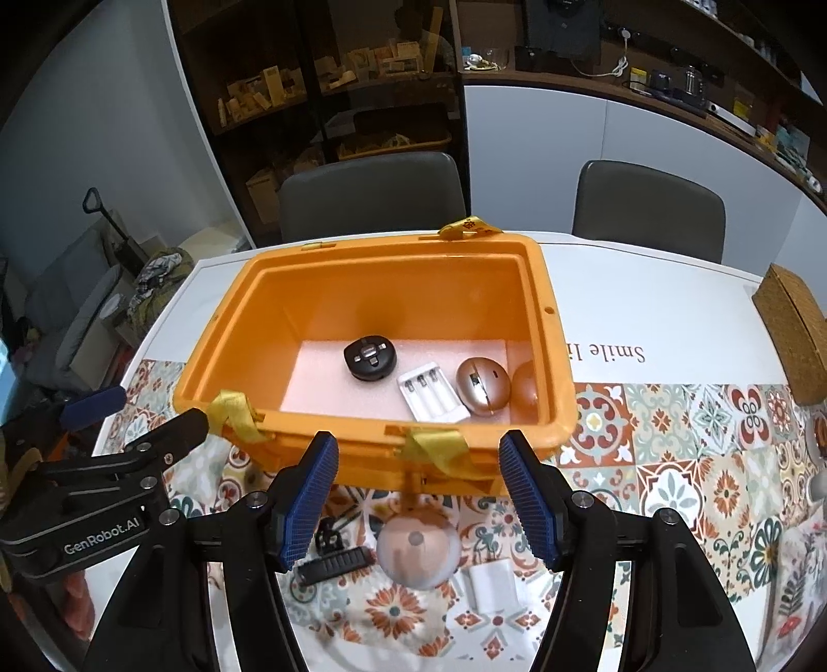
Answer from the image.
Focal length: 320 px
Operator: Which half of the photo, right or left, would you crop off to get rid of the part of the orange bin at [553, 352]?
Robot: Right.
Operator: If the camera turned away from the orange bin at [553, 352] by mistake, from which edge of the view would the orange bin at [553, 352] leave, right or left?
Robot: Right.
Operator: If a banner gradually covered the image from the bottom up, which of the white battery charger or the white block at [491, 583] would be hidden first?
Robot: The white block.
